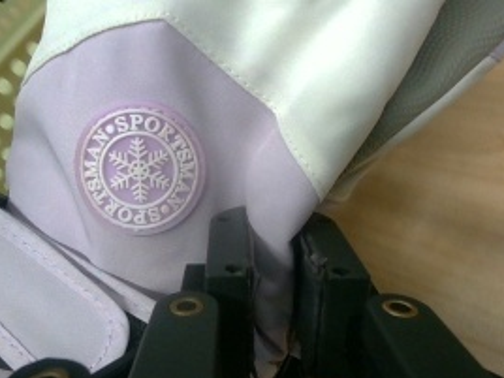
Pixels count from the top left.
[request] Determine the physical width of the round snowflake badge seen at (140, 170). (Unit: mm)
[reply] 28 millimetres.
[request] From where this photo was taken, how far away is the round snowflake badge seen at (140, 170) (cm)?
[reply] 9.3 centimetres.
